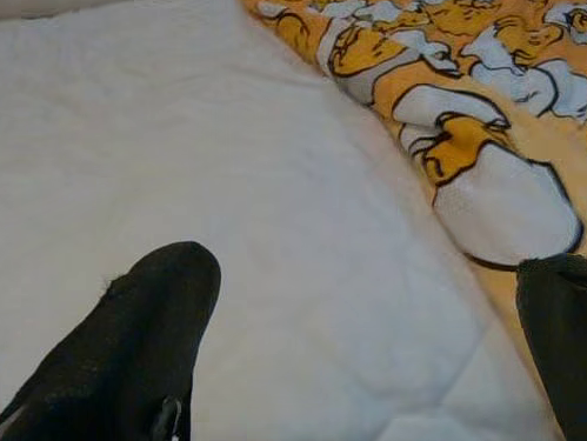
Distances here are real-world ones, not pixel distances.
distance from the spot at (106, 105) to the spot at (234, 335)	45.6 cm
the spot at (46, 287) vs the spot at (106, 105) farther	the spot at (106, 105)
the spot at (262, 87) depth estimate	65.5 cm
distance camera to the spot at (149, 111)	64.3 cm
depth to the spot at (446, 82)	47.1 cm
